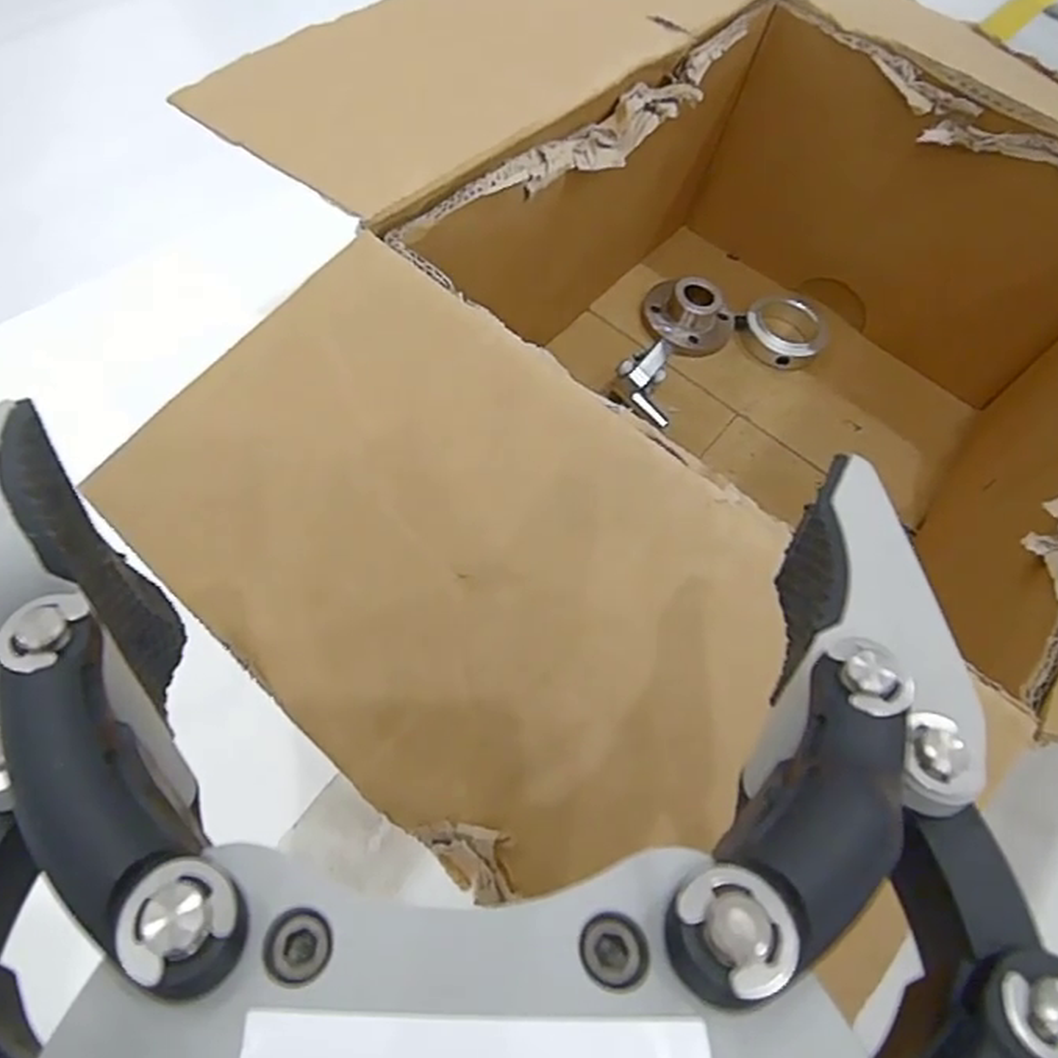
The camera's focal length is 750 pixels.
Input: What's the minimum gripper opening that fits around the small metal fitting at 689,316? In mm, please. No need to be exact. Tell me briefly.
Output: Around 49 mm, I'd say.
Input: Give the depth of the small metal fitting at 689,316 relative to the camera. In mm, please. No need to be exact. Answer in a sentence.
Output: The small metal fitting at 689,316 sits about 444 mm away.
